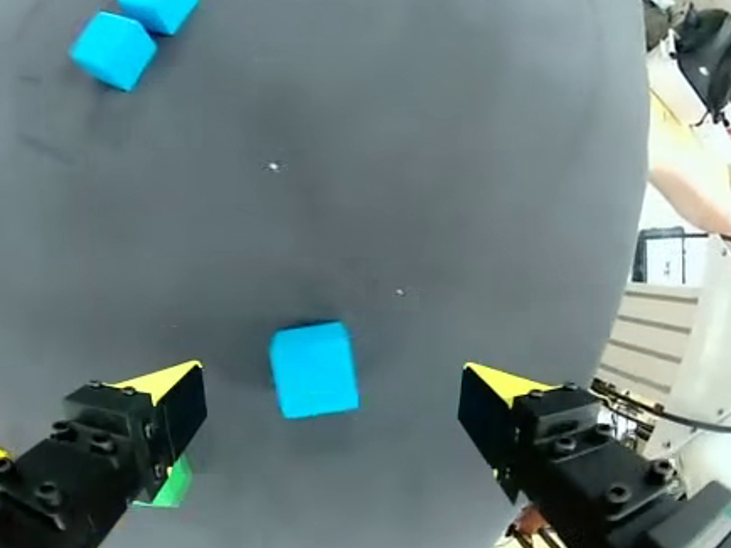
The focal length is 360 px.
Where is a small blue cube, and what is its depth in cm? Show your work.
Location: (315, 370)
Opposite edges: (274, 376), (354, 364)
Apparent size = √((354 − 274)² + (376 − 364)²) = 81 px
True size ≈ 3.0 cm
Depth = focal length × true size / apparent size = 360 × 3.0 / 81 = 13.3 cm
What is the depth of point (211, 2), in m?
0.16
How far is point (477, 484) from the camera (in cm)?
15.7
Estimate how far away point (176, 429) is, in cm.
8.2
